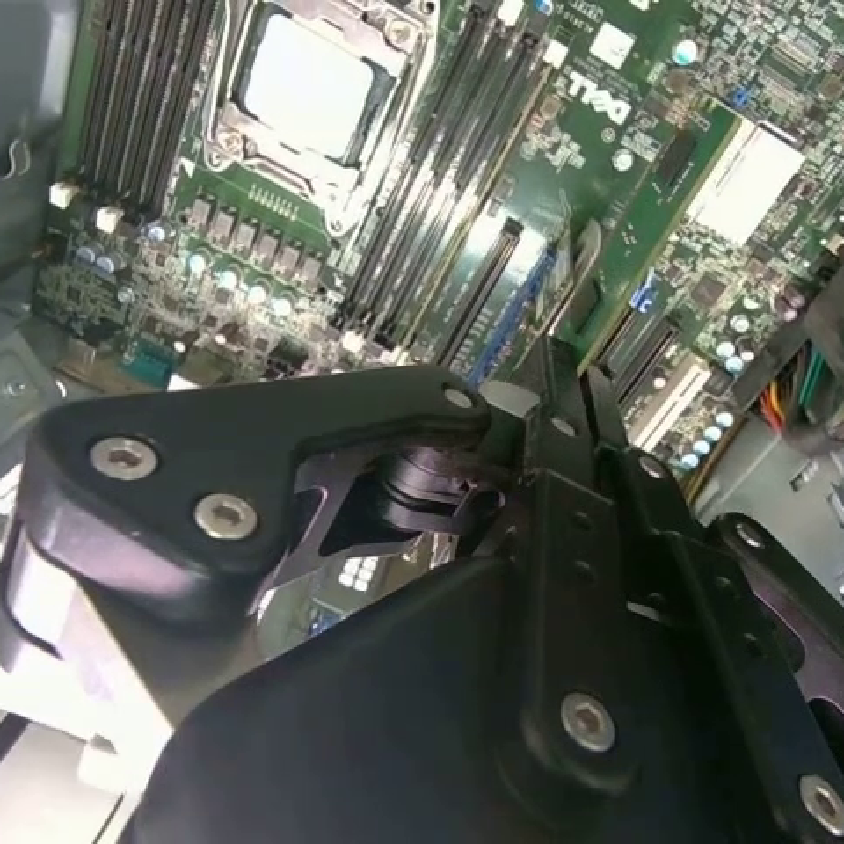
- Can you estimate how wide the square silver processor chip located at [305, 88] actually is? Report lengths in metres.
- roughly 0.045 m
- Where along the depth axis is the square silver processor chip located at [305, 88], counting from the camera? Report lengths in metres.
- The camera is 0.268 m from the square silver processor chip located at [305, 88].
